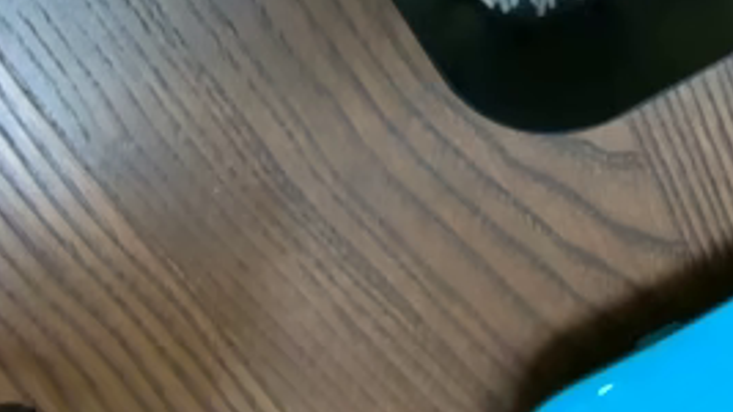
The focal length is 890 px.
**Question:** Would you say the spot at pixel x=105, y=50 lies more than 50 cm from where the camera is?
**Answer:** nope

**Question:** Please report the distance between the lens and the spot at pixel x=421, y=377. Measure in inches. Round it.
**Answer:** 10 in

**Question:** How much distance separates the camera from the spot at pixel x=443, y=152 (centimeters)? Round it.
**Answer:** 22 cm

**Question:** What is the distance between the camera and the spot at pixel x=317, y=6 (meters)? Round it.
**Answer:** 0.20 m

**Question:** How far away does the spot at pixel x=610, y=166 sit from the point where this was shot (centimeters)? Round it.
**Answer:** 22 cm

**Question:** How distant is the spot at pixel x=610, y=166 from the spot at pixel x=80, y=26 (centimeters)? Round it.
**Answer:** 13 cm

